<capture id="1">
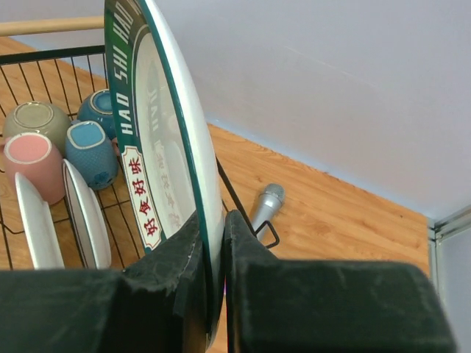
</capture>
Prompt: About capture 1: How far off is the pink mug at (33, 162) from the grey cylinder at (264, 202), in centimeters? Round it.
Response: Around 38 cm

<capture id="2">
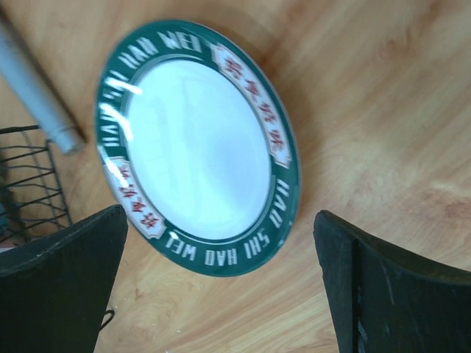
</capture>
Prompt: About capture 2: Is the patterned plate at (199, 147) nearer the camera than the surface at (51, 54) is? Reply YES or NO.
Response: YES

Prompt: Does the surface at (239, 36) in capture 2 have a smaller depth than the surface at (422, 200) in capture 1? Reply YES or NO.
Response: YES

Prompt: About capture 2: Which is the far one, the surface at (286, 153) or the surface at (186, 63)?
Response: The surface at (186, 63)

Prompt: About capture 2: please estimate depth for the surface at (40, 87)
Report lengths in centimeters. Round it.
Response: Around 33 cm

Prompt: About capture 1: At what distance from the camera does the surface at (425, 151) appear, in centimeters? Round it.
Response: Around 61 cm

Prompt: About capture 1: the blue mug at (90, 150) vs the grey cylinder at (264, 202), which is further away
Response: The grey cylinder

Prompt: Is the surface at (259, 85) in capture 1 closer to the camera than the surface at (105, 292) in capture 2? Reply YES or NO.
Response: NO

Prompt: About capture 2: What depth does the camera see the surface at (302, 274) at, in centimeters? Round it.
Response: Around 24 cm

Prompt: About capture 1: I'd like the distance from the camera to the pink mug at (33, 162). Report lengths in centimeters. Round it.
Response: Around 43 cm

